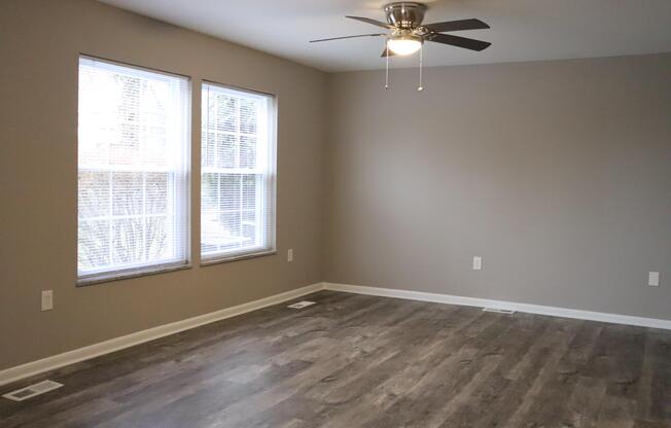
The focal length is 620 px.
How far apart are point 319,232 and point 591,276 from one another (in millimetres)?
2759

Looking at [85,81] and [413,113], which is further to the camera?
[413,113]

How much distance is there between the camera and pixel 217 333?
4.79 metres

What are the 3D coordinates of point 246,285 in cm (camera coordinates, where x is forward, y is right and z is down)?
(560, -80, 64)

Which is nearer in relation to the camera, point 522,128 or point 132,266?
point 132,266

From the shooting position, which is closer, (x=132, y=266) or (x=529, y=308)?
(x=132, y=266)

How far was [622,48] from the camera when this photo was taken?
5.13m

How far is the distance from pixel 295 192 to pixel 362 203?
780 mm

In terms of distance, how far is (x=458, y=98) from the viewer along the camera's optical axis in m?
6.10

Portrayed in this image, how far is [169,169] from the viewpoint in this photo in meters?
4.77

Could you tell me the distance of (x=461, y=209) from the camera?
613 centimetres

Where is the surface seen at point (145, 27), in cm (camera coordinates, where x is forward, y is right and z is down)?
(441, -135, -133)

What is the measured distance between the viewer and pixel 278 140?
5945mm

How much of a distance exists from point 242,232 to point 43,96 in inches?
90.1

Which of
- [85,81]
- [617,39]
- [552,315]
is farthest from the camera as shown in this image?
[552,315]

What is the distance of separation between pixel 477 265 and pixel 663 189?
177cm

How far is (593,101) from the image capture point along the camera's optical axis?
5547 mm

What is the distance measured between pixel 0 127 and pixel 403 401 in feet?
9.00

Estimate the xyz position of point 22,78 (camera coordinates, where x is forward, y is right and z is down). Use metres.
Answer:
(3.62, -1.83, -0.79)

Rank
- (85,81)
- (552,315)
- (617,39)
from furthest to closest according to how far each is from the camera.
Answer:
(552,315) > (617,39) > (85,81)

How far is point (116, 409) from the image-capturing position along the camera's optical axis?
3.23 metres

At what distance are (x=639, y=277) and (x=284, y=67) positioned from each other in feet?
12.3

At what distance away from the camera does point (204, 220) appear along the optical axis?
5.13 meters
